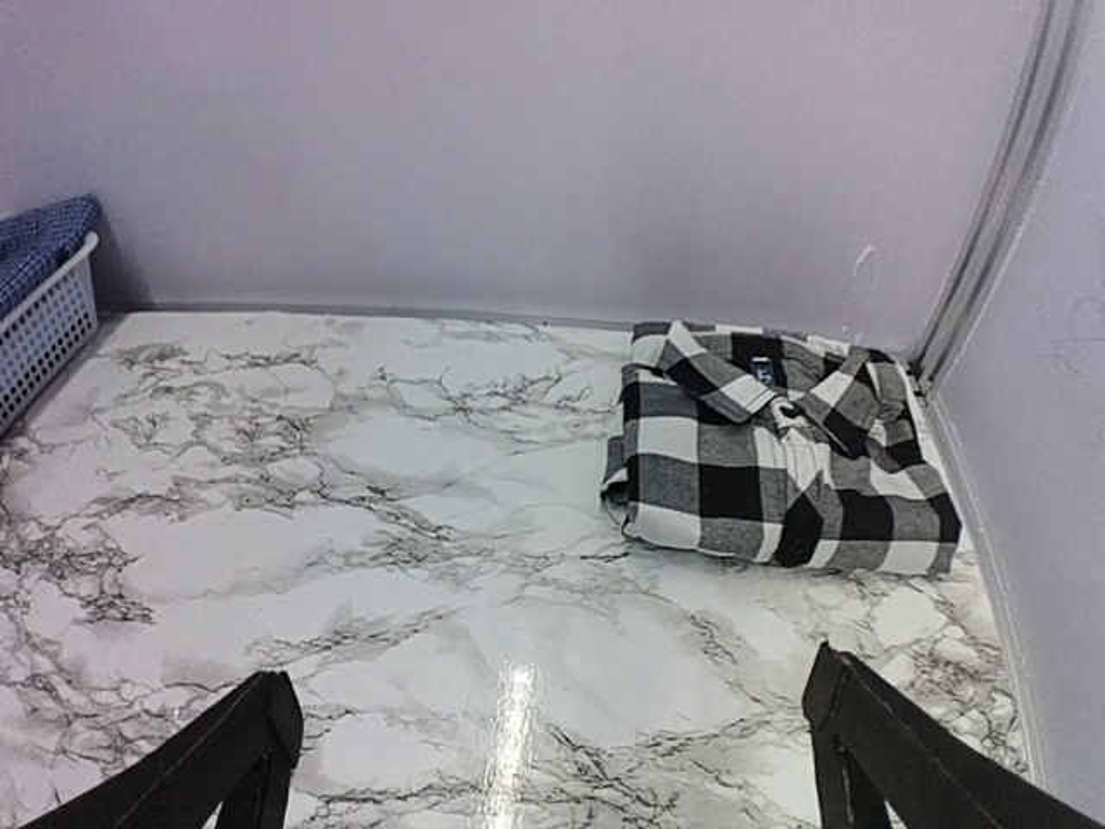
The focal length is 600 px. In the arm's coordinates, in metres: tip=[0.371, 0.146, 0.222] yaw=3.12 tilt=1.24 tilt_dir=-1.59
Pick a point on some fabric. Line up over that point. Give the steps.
Fabric: pixel (765, 448)
Where the gripper would land: (543, 825)
Offset right in the picture ≈ 0.139 m
Offset up in the picture ≈ 0.199 m
Picture right, in the arm's axes = (cos(yaw), sin(yaw)) = (cos(3.12), sin(3.12)) = (-1.000, 0.022)
Picture up, in the arm's axes = (-sin(yaw), cos(yaw)) = (-0.022, -1.000)
Move = offset right * picture right + offset up * picture up = 0.139 * (-1.000, 0.022) + 0.199 * (-0.022, -1.000) = (-0.143, -0.196) m
New position = tip + move = (0.371, 0.146) + (-0.143, -0.196) = (0.228, -0.050) m
Length of the move = sqrt((-0.143)^2 + (-0.196)^2) = 0.243 m
Lined up before the move (within 0.02 m)? 0.243 >= 0.02, so no
